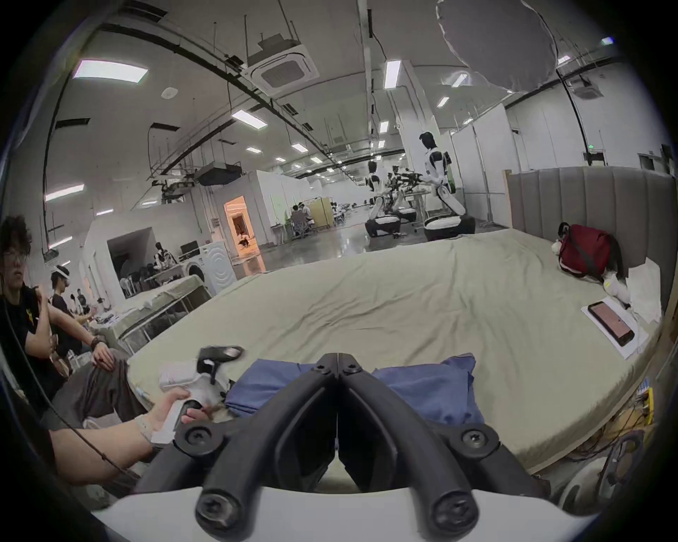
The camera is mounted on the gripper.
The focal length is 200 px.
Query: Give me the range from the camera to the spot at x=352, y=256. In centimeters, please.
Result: 124.1cm
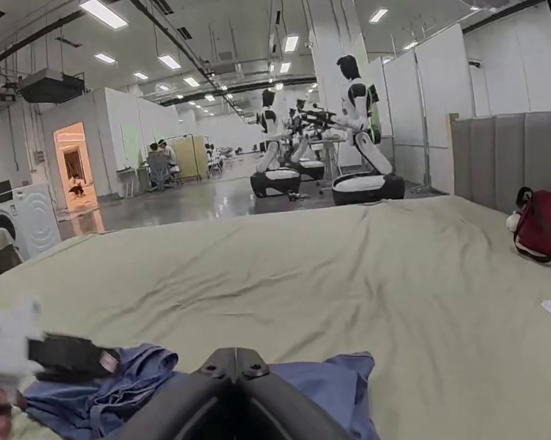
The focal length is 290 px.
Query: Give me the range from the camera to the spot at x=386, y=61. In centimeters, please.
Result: 371.3cm
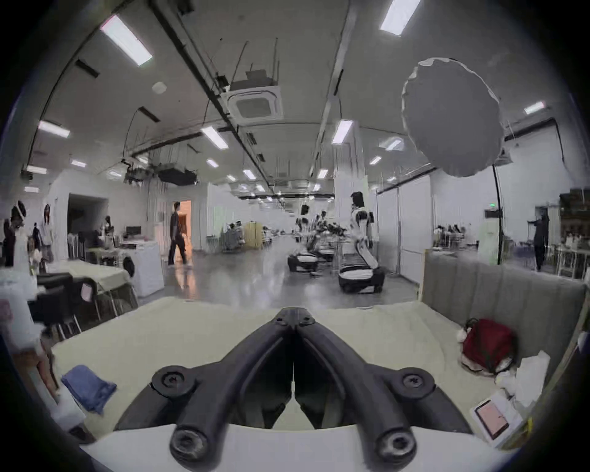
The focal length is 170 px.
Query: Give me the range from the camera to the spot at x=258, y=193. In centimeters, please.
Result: 839.8cm
